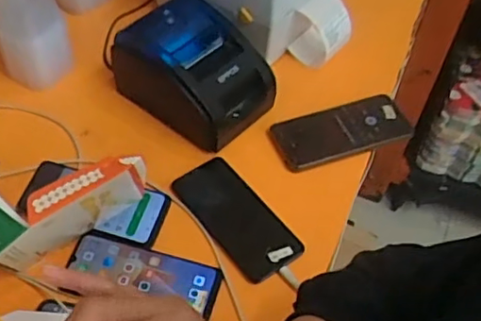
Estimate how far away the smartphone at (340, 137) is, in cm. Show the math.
Opposite edges: (275, 150), (403, 113)
Physical size across the view ≈ 16.6 cm
Size in pixels = √((403 − 275)² + (150 − 113)²) = 133 px
Focal length ≈ 590 px
Depth = focal length × physical size ÷ size in pixels = 590 × 16.6 ÷ 133 = 73.6 cm
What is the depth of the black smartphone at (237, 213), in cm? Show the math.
Opposite edges: (193, 168), (279, 270)
Physical size across the view ≈ 15.3 cm
Size in pixels = √((279 − 193)² + (270 − 168)²) = 133 px
Depth = focal length × physical size ÷ size in pixels = 590 × 15.3 ÷ 133 = 67.9 cm
